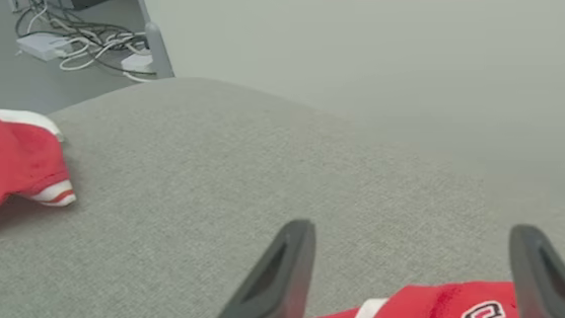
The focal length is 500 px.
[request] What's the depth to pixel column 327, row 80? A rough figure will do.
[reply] Approximately 82 centimetres.
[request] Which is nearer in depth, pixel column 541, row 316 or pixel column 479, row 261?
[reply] Pixel column 541, row 316.
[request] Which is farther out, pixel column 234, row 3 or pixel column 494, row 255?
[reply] Pixel column 234, row 3.
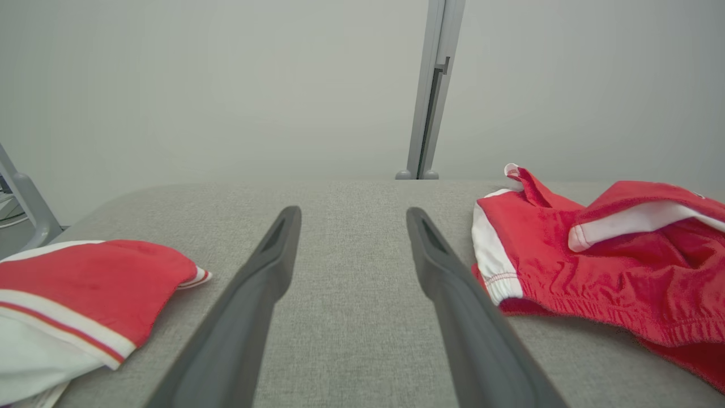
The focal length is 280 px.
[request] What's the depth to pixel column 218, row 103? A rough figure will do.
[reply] Approximately 59 centimetres.
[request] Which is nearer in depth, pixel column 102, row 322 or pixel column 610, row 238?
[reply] Pixel column 102, row 322.
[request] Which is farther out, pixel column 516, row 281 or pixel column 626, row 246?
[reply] Pixel column 626, row 246.
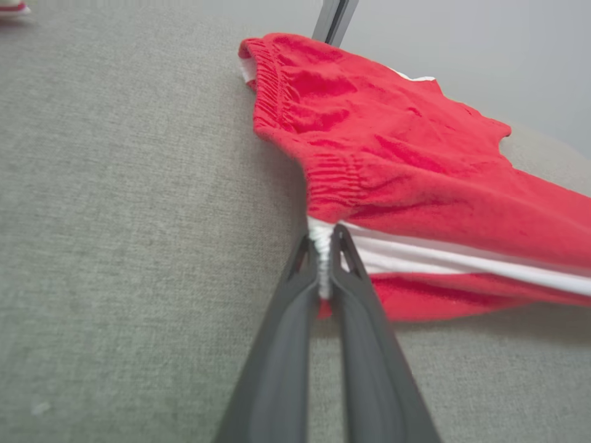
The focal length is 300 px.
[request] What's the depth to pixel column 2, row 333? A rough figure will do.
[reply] Approximately 10 centimetres.
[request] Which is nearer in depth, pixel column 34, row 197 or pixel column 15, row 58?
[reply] Pixel column 34, row 197.
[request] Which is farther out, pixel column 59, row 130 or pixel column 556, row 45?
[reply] Pixel column 556, row 45.
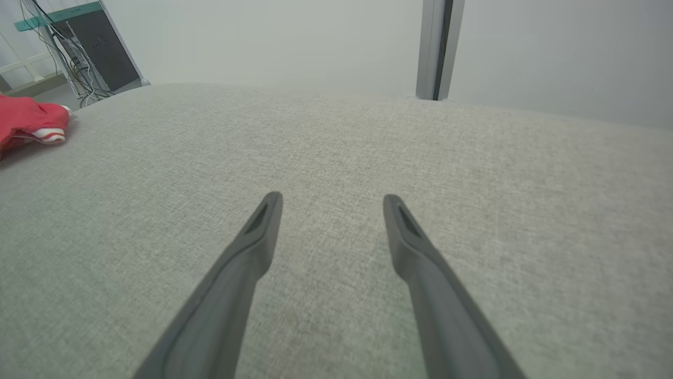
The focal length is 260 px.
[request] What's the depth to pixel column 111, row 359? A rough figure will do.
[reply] Approximately 10 centimetres.
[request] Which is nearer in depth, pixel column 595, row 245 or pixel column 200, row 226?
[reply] Pixel column 595, row 245.
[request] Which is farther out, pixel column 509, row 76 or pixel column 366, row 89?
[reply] Pixel column 366, row 89.
